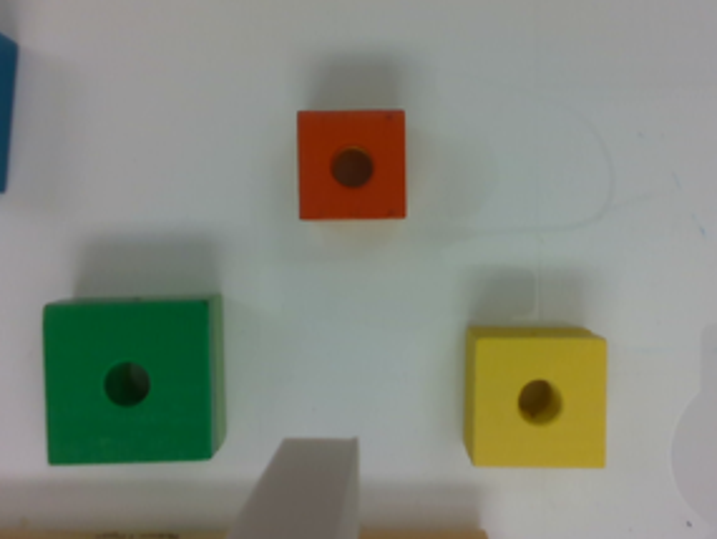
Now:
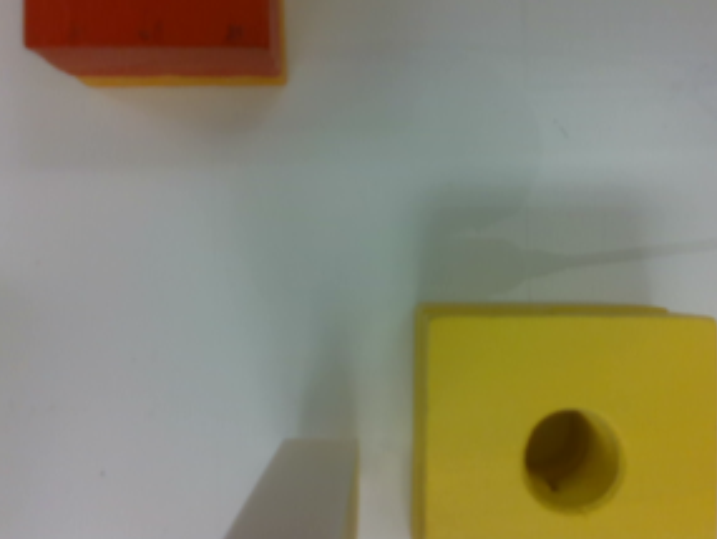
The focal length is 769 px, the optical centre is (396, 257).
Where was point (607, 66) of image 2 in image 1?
[563, 207]
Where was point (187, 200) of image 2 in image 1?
[354, 275]
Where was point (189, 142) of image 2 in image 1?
[355, 246]
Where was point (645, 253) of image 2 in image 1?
[581, 300]
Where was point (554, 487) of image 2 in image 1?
[532, 414]
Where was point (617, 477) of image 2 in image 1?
[560, 409]
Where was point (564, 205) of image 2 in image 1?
[541, 276]
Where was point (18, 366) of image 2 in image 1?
[273, 356]
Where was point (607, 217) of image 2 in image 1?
[562, 283]
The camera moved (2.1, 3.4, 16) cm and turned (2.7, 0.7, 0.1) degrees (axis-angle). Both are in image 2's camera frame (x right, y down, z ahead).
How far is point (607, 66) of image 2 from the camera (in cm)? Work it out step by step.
In image 1: (563, 207)
Lens distortion: small
Without the rotation = (563, 207) rotated by (-2.7, -0.7, -0.1) degrees = (553, 243)
Disparity in y = 243 - 66 = 177 px
Pixels from centre = 243 - 257 = -14 px
Depth = (focal length * move down - pixels from centre * move ahead) / disparity = (769 * 3.4 - (-14) * 16) / 177 = (2614.6 - (-224)) / 177 = 2838.6 / 177 = 16.0 cm
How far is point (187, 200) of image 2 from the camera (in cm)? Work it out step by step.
In image 1: (354, 275)
Lens distortion: small
Without the rotation = (354, 275) rotated by (-2.7, -0.7, -0.1) degrees = (345, 311)
Disparity in x = 345 - 187 = 158 px
Pixels from centre = 345 - 396 = -51 px
Depth = (focal length * move right - pixels from centre * move ahead) / disparity = (769 * 2.1 - (-51) * 16) / 158 = (1614.9 - (-816)) / 158 = 2430.9 / 158 = 15.4 cm
